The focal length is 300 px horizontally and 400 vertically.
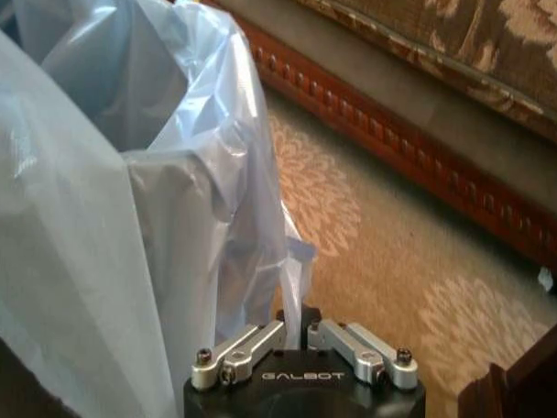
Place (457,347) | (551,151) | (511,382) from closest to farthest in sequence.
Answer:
(511,382) → (457,347) → (551,151)

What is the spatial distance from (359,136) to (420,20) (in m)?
0.227

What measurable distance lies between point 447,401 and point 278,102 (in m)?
0.717

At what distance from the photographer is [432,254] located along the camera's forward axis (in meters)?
0.674

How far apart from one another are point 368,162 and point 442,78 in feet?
1.029

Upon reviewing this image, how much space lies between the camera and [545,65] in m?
0.483

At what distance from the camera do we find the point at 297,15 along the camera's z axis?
2.316 feet

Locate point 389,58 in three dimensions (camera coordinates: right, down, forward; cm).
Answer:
(24.2, -24.6, 65.3)

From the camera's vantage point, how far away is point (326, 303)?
0.485m

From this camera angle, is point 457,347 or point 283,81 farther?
point 283,81

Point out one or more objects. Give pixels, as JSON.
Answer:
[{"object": "garbage bag", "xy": [120, 177]}, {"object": "bin", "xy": [179, 240]}]

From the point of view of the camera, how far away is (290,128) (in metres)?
0.842

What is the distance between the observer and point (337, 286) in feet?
1.695

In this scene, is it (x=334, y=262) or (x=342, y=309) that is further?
(x=334, y=262)

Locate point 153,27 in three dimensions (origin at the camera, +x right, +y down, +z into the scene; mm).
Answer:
(-98, -106, 235)

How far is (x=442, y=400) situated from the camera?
0.435 m

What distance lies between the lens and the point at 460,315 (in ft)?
1.863

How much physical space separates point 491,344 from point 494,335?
0.026 metres
